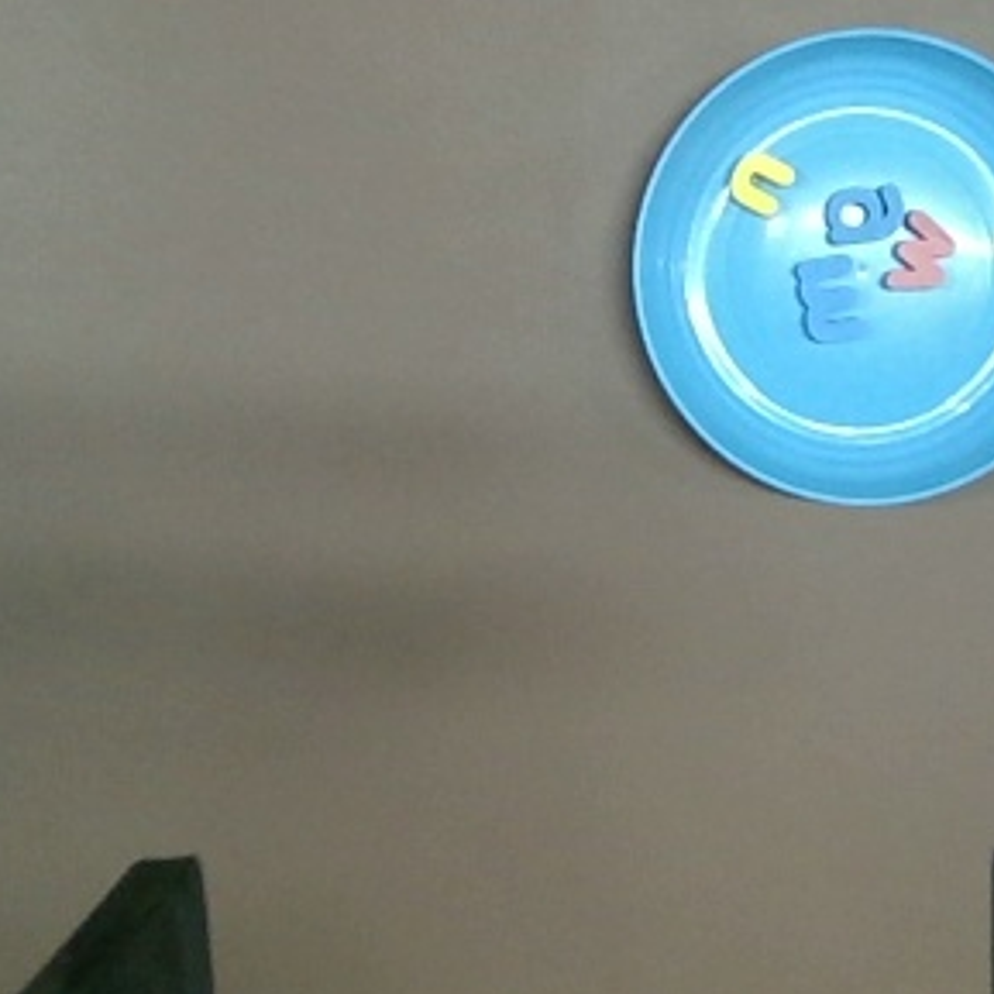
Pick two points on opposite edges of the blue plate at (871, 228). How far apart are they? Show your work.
True size ≈ 19.7 cm
Edges: (870, 32), (870, 503)
Size in the image = 503 - 32 = 471 px
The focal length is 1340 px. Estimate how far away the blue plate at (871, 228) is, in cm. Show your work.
Distance from the camera = focal length · true size / size in the image = 1340 · 19.7 / 471 = 56.0 cm
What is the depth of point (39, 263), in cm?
56.8
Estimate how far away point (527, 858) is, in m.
0.594
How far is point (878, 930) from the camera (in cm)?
60.2
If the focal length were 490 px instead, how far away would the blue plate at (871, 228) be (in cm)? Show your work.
Distance from the camera = focal length · true size / size in the image = 490 · 19.7 / 471 = 20.5 cm
